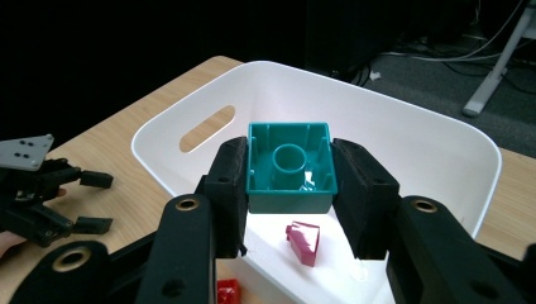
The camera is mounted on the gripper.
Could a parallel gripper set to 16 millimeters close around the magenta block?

no

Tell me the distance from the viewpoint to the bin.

It's roughly 245 millimeters from the lens.

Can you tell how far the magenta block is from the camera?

Estimated at 276 millimeters.

